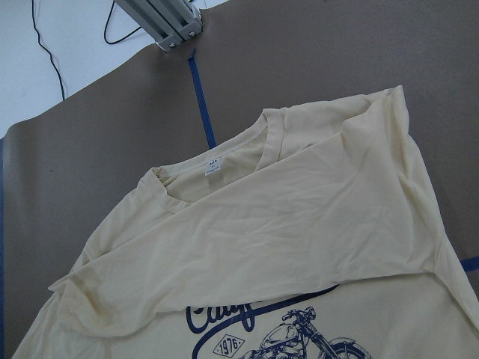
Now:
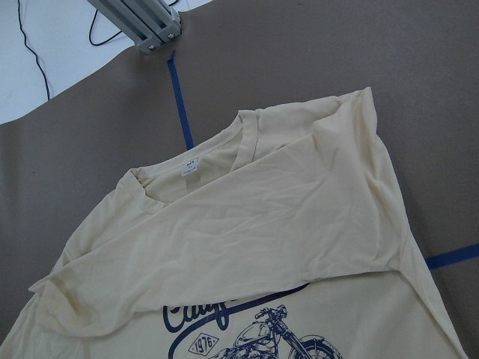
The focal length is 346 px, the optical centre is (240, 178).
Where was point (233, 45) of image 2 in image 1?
[256, 43]
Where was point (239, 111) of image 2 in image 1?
[264, 110]
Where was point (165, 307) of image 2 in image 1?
[188, 307]
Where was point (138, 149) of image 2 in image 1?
[159, 148]
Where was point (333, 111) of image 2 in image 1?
[362, 109]
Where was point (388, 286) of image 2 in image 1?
[421, 289]
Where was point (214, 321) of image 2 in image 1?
[239, 323]
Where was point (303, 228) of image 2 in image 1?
[332, 229]
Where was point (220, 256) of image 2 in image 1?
[245, 257]
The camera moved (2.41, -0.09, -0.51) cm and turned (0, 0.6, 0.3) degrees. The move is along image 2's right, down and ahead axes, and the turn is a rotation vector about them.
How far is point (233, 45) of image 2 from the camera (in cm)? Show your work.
In image 1: (256, 43)
Lens distortion: small
Without the rotation = (256, 43) rotated by (0, -0.6, -0.3) degrees = (252, 43)
Disparity in x = 252 − 233 = 19 px
Pixels from centre = 252 − 240 = 12 px
Depth = (focal length × move right − pixels from centre × move ahead) / disparity = (346 × 2.41 − 12 × (-0.51)) / 19 = (833.86 − (-6.12)) / 19 = 839.98 / 19 = 44.2 cm
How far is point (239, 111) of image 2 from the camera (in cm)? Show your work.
In image 1: (264, 110)
Lens distortion: small
Without the rotation = (264, 110) rotated by (0, -0.6, -0.3) degrees = (260, 110)
Disparity in x = 260 − 239 = 21 px
Pixels from centre = 260 − 240 = 20 px
Depth = (focal length × move right − pixels from centre × move ahead) / disparity = (346 × 2.41 − 20 × (-0.51)) / 21 = (833.86 − (-10.2)) / 21 = 844.06 / 21 = 40.2 cm
